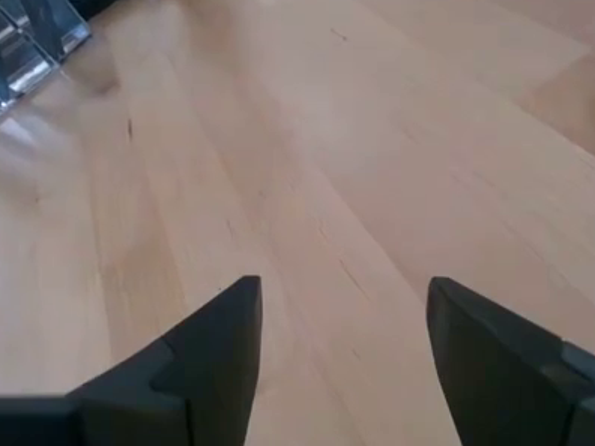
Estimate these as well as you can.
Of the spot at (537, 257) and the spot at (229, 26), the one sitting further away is the spot at (229, 26).
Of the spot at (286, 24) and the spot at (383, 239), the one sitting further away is the spot at (286, 24).
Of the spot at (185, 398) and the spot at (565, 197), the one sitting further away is the spot at (565, 197).
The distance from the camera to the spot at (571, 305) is 16.8 centimeters.
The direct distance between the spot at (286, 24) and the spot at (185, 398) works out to 35.7 centimeters.
